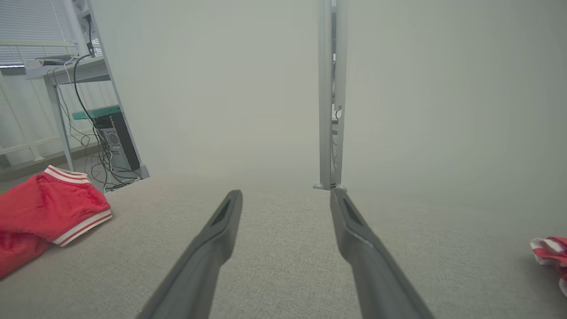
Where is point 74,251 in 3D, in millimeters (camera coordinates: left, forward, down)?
(317, 320, 140)

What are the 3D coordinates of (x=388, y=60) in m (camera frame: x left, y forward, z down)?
(-0.272, 0.564, -0.258)

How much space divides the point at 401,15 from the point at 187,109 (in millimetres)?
787

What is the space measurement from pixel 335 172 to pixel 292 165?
0.152 metres

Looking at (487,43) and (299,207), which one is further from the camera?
(487,43)

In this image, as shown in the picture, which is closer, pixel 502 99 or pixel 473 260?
pixel 473 260

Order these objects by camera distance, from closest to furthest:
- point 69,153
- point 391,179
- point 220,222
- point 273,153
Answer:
point 220,222
point 391,179
point 273,153
point 69,153

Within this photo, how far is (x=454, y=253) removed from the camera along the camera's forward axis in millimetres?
270

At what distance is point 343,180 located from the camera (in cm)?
75.0

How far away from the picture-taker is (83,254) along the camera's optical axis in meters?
0.312

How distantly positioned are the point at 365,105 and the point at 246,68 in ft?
1.304

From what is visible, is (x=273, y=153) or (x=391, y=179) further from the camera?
(x=273, y=153)

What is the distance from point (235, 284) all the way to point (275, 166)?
59.2cm

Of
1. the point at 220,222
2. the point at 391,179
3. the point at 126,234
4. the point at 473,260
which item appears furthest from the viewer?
the point at 391,179

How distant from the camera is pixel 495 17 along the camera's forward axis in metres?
0.445

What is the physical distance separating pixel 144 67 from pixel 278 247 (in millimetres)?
975

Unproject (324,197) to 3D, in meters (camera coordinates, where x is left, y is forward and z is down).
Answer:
(-0.080, 0.433, 0.075)

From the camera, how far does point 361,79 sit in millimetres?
610

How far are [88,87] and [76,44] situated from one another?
33.43 inches

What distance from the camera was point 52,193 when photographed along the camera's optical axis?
35.2cm

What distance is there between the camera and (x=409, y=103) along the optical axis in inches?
22.77

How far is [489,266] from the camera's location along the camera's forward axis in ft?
0.806

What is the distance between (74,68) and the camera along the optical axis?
3.378 feet
